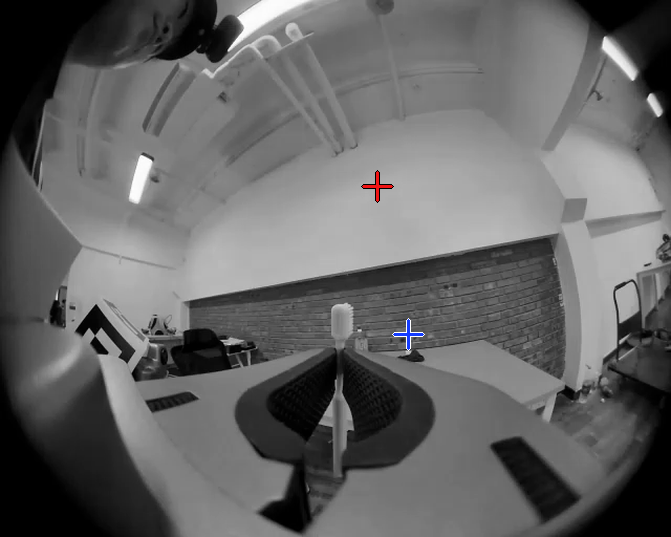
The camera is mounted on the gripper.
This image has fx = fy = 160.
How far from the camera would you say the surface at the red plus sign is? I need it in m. 1.31
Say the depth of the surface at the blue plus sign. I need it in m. 1.14
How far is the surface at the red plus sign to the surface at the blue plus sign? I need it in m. 1.29
